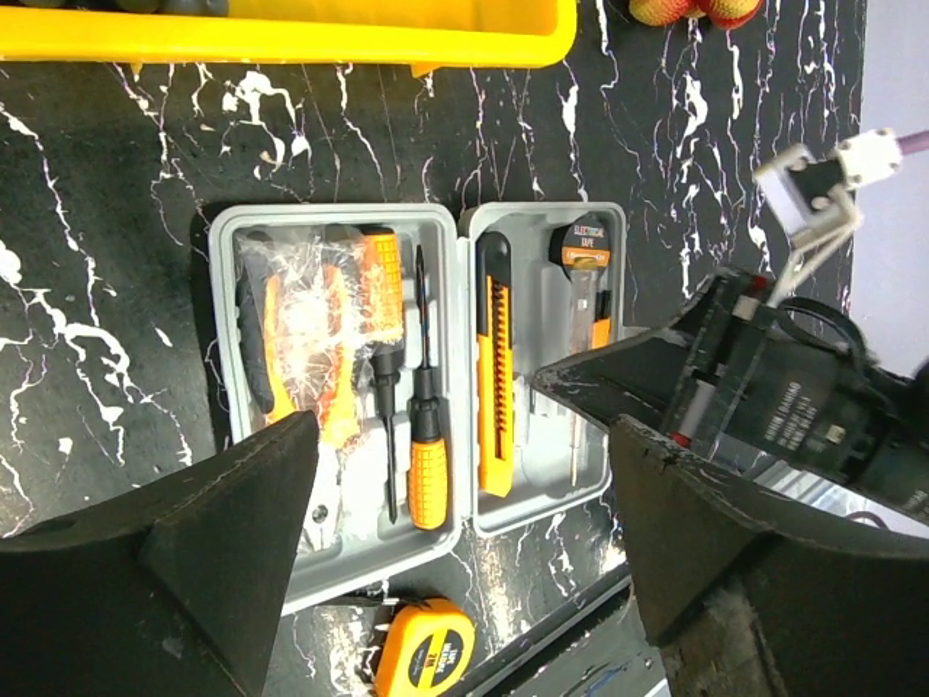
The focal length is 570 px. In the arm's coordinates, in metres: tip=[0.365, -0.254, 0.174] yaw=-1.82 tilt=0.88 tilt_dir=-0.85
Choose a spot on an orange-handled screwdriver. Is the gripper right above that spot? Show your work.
Orange-handled screwdriver: at (427, 485)
Where the gripper would land: (294, 349)
Error right in the picture ≈ 0.073 m
Error up in the picture ≈ -0.084 m
Picture right, in the arm's axes = (cos(yaw), sin(yaw)) = (cos(-1.82), sin(-1.82)) = (-0.247, -0.969)
Picture up, in the arm's axes = (-sin(yaw), cos(yaw)) = (0.969, -0.247)
Move = error right · picture right + error up · picture up = 0.073 · (-0.247, -0.969) + (-0.084) · (0.969, -0.247) = (-0.099, -0.050) m
Goal = tip + move = (0.365, -0.254) + (-0.099, -0.050) = (0.266, -0.304) m
Length of the move = √((-0.099)² + (-0.050)²) = 0.111 m
Lined up (within 0.02 m)? 0.111 ≥ 0.02, so no
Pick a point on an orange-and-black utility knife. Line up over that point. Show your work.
Orange-and-black utility knife: at (495, 265)
Where the gripper would land: (294, 349)
Error right in the picture ≈ 0.115 m
Error up in the picture ≈ 0.038 m
Picture right, in the arm's axes = (cos(yaw), sin(yaw)) = (cos(-1.82), sin(-1.82)) = (-0.247, -0.969)
Picture up, in the arm's axes = (-sin(yaw), cos(yaw)) = (0.969, -0.247)
Move = error right · picture right + error up · picture up = 0.115 · (-0.247, -0.969) + 0.038 · (0.969, -0.247) = (0.008, -0.121) m
Goal = tip + move = (0.365, -0.254) + (0.008, -0.121) = (0.373, -0.375) m
Length of the move = √(0.008² + (-0.121)²) = 0.121 m
Lined up before moving (within 0.02 m)? 0.121 ≥ 0.02, so no
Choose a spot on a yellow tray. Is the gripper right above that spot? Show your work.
Yellow tray: at (427, 35)
Where the gripper would land: (294, 349)
Error right in the picture ≈ 0.045 m
Error up in the picture ≈ 0.131 m
Picture right, in the arm's axes = (cos(yaw), sin(yaw)) = (cos(-1.82), sin(-1.82)) = (-0.247, -0.969)
Picture up, in the arm's axes = (-sin(yaw), cos(yaw)) = (0.969, -0.247)
Move = error right · picture right + error up · picture up = 0.045 · (-0.247, -0.969) + 0.131 · (0.969, -0.247) = (0.116, -0.076) m
Goal = tip + move = (0.365, -0.254) + (0.116, -0.076) = (0.481, -0.330) m
Length of the move = √(0.116² + (-0.076)²) = 0.139 m
Lined up (within 0.02 m)? 0.139 ≥ 0.02, so no
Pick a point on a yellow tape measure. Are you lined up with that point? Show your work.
Yellow tape measure: at (430, 638)
Where the gripper would land: (294, 349)
Error right in the picture ≈ 0.080 m
Error up in the picture ≈ -0.188 m
Picture right, in the arm's axes = (cos(yaw), sin(yaw)) = (cos(-1.82), sin(-1.82)) = (-0.247, -0.969)
Picture up, in the arm's axes = (-sin(yaw), cos(yaw)) = (0.969, -0.247)
Move = error right · picture right + error up · picture up = 0.080 · (-0.247, -0.969) + (-0.188) · (0.969, -0.247) = (-0.202, -0.031) m
Goal = tip + move = (0.365, -0.254) + (-0.202, -0.031) = (0.163, -0.285) m
Length of the move = √((-0.202)² + (-0.031)²) = 0.204 m
Lined up (within 0.02 m)? 0.204 ≥ 0.02, so no
